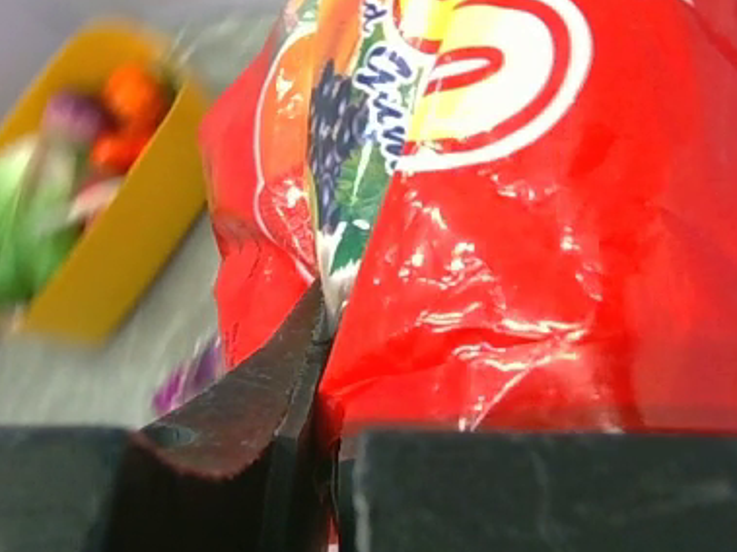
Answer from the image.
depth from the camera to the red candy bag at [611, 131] The depth is 81 mm.
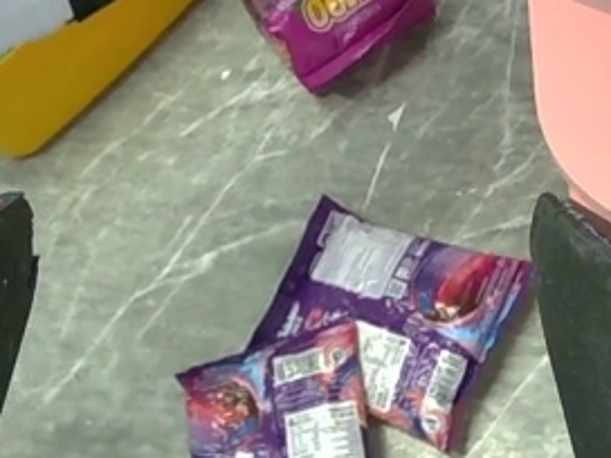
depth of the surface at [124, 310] The depth is 723 mm.
